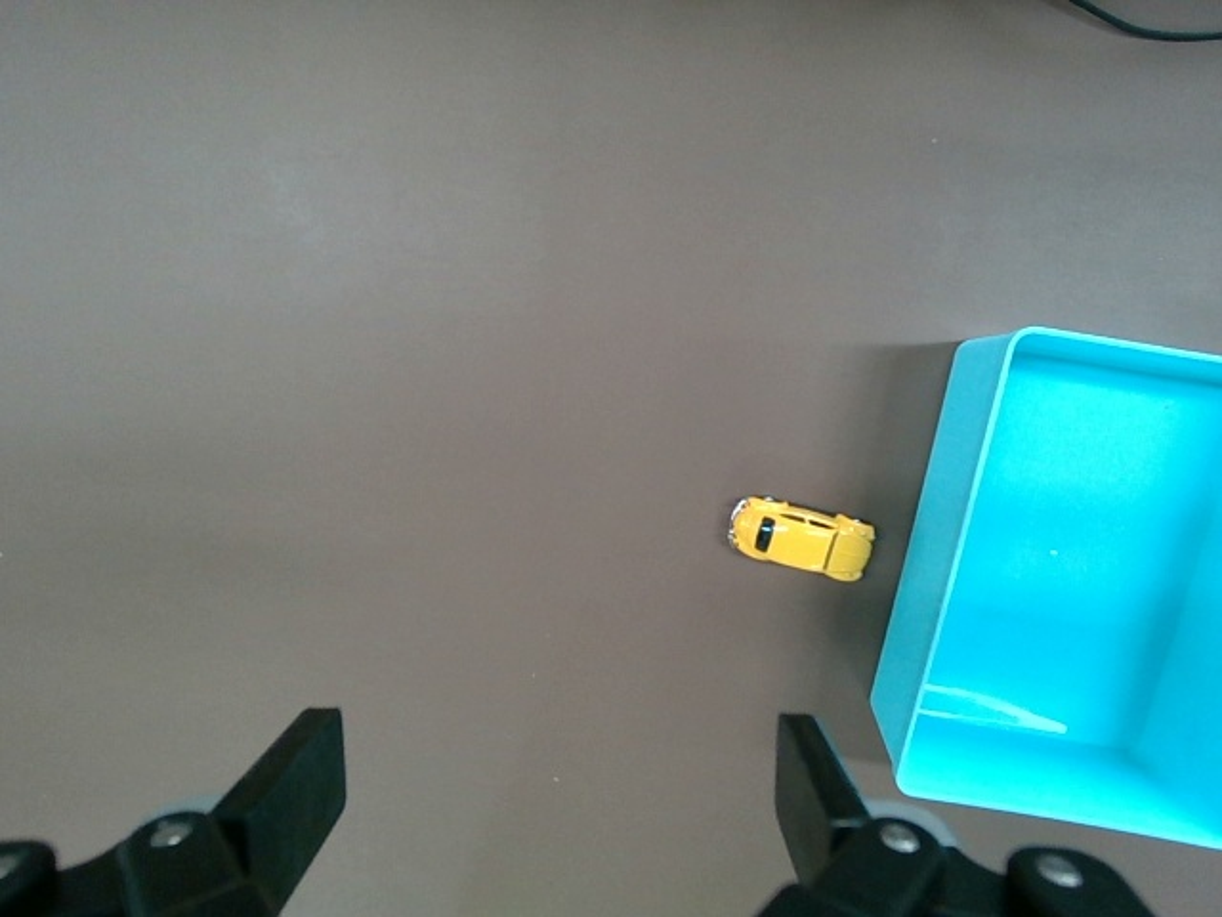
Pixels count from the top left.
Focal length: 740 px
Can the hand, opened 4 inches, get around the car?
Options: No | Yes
Yes

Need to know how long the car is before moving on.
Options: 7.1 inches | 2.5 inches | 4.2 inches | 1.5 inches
4.2 inches

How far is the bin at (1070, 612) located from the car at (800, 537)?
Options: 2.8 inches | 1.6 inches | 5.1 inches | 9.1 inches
9.1 inches

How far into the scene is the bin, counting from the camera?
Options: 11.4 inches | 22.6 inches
22.6 inches

